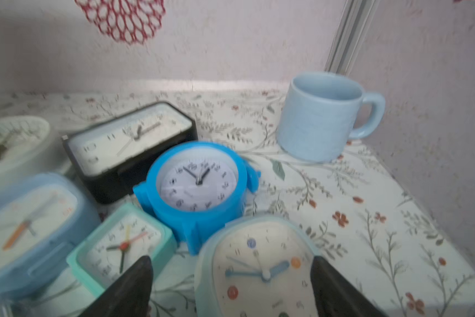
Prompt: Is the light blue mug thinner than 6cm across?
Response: No.

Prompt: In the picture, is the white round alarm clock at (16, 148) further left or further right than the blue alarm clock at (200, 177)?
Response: Left.

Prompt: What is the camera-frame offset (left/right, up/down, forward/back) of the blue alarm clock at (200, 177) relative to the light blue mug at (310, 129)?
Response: 13.6cm left, 5.5cm down and 2.7cm back.

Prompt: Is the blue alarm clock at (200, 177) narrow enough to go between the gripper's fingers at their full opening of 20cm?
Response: Yes.

